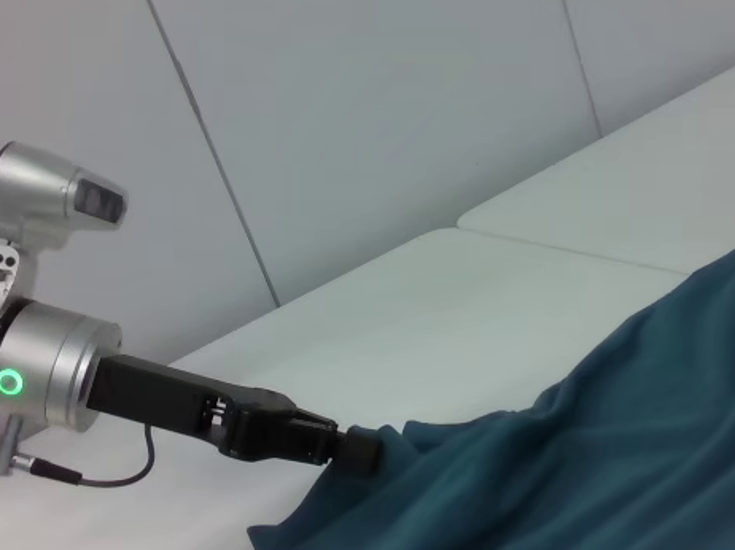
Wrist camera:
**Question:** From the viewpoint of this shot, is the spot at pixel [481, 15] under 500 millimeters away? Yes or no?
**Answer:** No

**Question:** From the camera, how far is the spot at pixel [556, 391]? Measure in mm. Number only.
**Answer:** 532

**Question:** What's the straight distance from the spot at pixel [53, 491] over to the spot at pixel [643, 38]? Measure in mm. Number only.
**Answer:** 716

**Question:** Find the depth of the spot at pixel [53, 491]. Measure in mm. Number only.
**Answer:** 672

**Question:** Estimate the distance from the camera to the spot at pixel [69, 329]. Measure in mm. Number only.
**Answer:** 459

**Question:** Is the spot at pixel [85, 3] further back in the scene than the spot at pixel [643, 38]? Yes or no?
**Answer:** No

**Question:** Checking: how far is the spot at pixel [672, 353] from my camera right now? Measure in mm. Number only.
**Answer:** 529

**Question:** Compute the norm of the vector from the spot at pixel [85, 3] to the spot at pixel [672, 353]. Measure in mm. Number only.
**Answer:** 530

